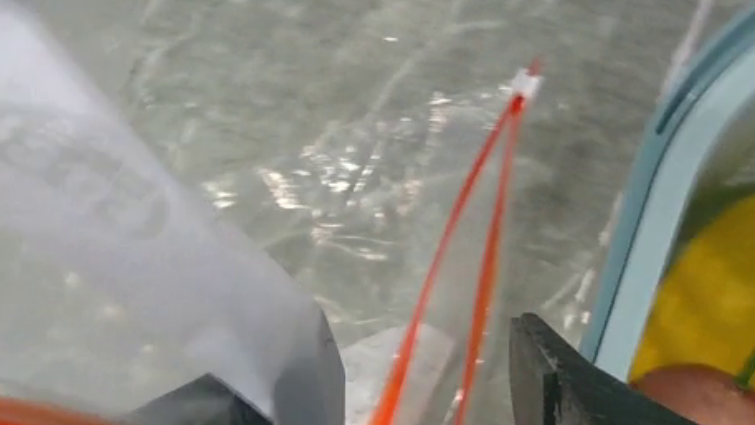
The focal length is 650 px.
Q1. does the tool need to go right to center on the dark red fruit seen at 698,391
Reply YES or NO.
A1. YES

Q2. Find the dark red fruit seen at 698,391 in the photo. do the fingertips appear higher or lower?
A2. higher

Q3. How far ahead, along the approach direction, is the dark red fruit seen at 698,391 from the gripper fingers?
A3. approx. 0.8 cm

